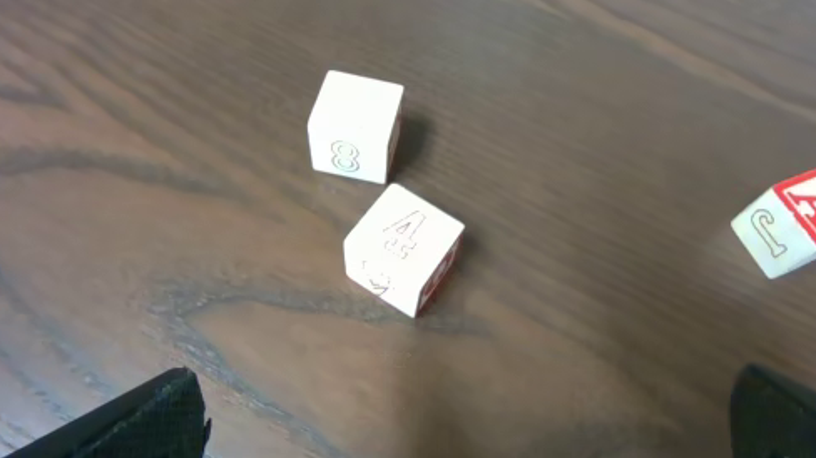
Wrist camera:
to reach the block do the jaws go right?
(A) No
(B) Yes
(B) Yes
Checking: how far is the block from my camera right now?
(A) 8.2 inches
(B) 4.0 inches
(A) 8.2 inches
